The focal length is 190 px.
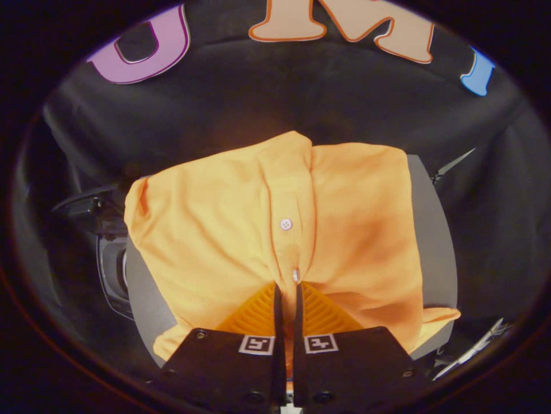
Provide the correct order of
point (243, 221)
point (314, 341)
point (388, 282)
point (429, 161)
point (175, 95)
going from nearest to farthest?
point (314, 341), point (388, 282), point (243, 221), point (175, 95), point (429, 161)

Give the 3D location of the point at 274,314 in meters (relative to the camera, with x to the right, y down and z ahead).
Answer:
(-0.002, 0.071, 0.092)

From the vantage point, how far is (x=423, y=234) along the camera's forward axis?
0.14m

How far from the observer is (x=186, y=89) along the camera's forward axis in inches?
10.02

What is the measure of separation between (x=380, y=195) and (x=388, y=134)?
1.286 ft

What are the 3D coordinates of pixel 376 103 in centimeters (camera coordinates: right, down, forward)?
(20.9, -26.1, 30.2)

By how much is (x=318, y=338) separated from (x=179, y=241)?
15.9 cm

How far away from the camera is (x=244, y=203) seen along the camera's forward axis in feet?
0.58

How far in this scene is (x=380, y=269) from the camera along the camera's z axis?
0.12m

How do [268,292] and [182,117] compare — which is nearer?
[268,292]

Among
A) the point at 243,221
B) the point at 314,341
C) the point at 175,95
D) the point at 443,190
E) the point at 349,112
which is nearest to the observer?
the point at 314,341

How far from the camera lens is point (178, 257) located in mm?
160

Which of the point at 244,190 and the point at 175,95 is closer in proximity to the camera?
the point at 244,190

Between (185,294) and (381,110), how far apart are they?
0.50m

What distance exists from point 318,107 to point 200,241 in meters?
0.35

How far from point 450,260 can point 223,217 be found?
0.785 feet

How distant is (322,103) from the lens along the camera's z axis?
0.32 meters

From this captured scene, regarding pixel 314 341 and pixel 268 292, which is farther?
pixel 268 292

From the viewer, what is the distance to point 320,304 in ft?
0.33

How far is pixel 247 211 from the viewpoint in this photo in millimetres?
173

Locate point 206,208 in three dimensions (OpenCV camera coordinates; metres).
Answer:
(-0.071, 0.001, 0.183)

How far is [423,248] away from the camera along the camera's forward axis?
13.5 centimetres

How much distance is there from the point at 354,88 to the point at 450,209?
2.863 ft
